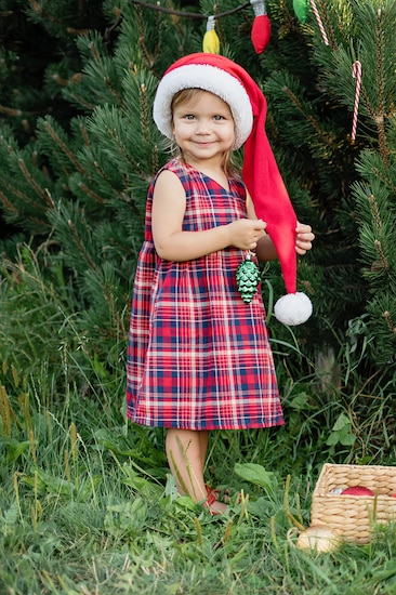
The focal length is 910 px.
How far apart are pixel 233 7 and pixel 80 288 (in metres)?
1.35

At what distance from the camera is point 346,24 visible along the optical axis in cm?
290

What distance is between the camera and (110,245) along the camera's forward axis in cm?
370

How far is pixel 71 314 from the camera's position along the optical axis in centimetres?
392

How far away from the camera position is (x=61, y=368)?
3752 mm

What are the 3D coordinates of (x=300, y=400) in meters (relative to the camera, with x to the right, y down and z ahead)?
(0.37, 0.38, 3.30)

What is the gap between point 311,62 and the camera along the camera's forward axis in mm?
3105

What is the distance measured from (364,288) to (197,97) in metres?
0.96

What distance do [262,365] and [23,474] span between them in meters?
0.83

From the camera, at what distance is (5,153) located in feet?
14.1

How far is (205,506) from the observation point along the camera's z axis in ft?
9.20

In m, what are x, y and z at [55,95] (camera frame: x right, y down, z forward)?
(-0.71, -1.01, 4.58)

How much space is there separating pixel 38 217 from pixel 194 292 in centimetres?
168

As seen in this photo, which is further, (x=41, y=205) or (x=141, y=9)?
(x=41, y=205)

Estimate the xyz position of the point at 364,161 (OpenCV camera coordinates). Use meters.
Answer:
(0.53, -0.43, 2.91)

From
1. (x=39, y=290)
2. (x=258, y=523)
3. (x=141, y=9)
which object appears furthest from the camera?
(x=39, y=290)

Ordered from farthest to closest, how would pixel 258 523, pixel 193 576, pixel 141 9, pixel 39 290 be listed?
pixel 39 290 > pixel 141 9 > pixel 258 523 > pixel 193 576

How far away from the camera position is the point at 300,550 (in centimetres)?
249

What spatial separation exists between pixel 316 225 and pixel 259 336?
0.65 metres

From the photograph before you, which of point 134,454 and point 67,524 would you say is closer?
point 67,524

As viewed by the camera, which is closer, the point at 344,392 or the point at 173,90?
the point at 173,90

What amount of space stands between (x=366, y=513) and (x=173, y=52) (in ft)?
6.23

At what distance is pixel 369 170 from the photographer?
2.88m
